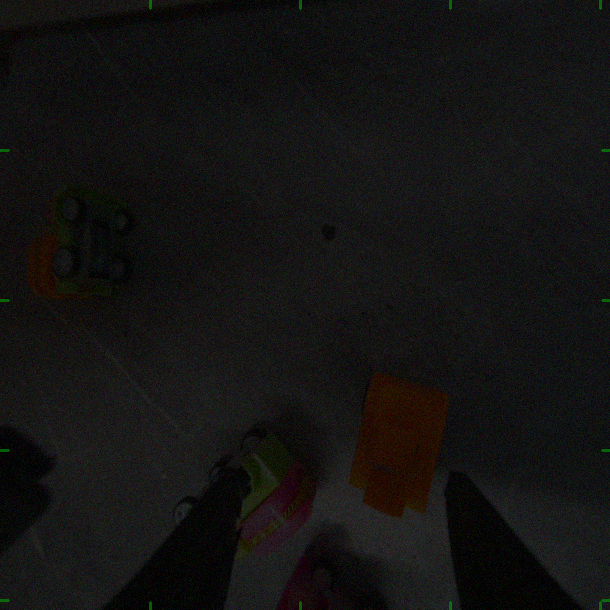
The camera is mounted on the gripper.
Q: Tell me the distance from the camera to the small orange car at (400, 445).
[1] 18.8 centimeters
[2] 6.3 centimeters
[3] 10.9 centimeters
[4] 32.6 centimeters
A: 3
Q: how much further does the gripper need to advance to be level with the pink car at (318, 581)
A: 1.0 centimeters
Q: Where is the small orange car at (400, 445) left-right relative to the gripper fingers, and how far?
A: right: 2.0 centimeters
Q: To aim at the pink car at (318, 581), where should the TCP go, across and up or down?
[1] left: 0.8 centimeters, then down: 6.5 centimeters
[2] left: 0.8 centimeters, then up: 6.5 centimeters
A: 1
